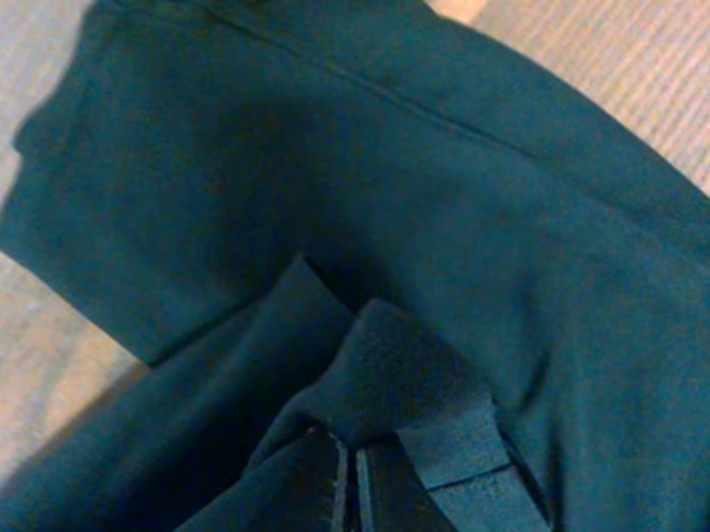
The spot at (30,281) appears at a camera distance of 19.9 cm.
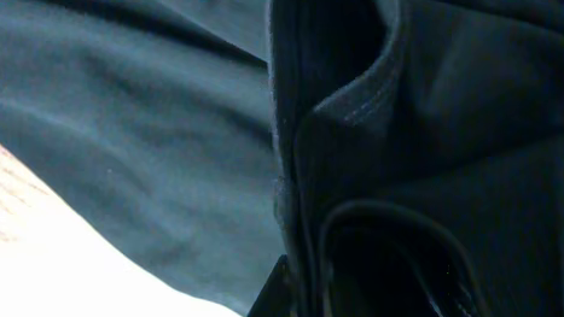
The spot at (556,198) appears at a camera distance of 12.8 cm.
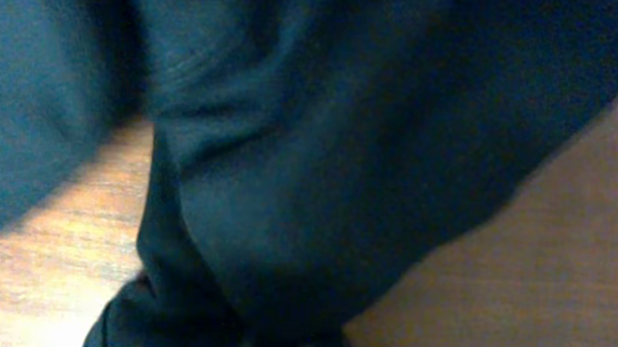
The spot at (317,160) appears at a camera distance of 9.7 cm.
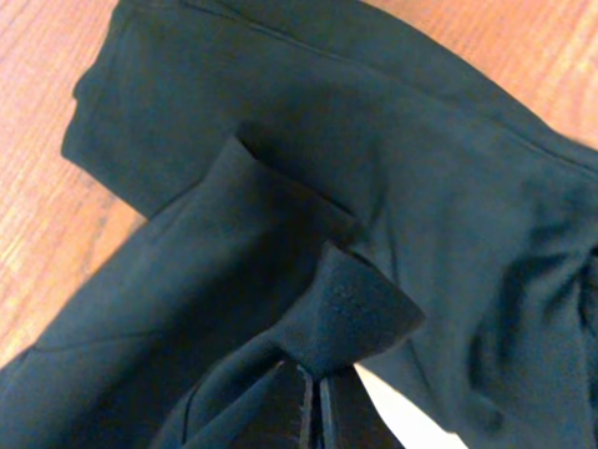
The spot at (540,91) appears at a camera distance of 20.3 cm.
